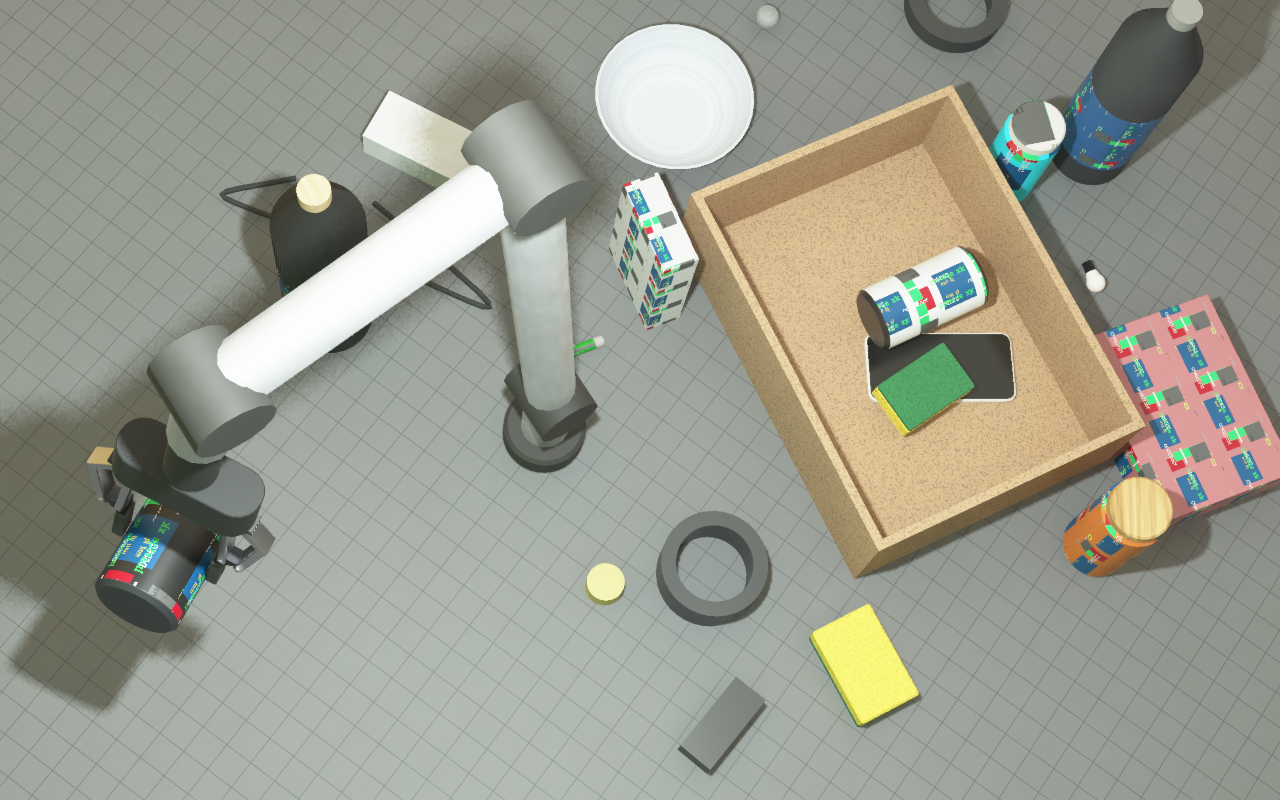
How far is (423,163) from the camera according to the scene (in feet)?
7.000

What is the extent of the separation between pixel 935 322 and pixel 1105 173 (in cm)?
27.2

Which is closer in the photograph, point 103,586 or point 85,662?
point 103,586

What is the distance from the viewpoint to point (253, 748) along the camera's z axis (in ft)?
6.489

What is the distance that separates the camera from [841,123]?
88.14 inches

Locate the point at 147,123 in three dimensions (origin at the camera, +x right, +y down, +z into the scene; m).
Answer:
(-0.510, -0.286, 2.161)

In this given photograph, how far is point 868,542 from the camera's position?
6.532 ft

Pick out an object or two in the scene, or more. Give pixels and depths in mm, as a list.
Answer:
- block (416,140): 2141 mm
- cylinder (604,584): 2036 mm

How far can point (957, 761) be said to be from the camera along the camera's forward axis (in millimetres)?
2040

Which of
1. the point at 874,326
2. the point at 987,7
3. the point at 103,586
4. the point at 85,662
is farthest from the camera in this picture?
the point at 987,7

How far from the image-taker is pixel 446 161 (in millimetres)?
2137

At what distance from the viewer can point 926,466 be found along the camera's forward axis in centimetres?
212.6

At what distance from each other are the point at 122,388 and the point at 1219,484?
1101mm

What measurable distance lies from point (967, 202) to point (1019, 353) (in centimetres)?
16.8

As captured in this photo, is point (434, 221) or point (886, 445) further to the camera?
point (886, 445)

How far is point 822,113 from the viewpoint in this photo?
2.240m

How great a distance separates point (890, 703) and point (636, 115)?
2.206 ft

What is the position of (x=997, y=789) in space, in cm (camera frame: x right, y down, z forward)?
(34.9, 38.0, 203.5)
